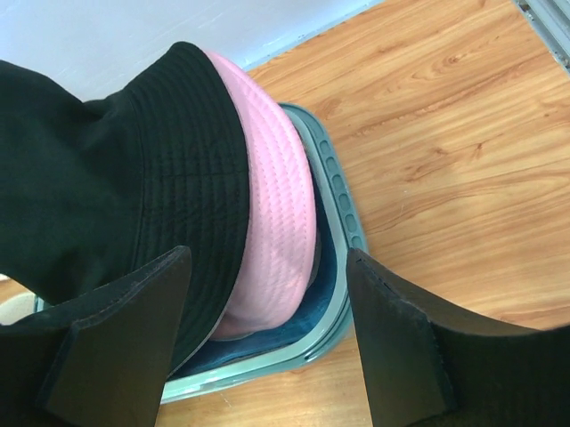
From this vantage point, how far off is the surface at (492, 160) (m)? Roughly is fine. about 0.36 m
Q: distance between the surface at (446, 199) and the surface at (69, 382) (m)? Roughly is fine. about 0.37 m
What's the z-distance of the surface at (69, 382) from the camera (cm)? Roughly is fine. about 7 cm
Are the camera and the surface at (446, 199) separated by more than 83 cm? nope
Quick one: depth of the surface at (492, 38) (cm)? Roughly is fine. about 40 cm
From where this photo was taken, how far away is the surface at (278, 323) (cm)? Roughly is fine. about 23 cm
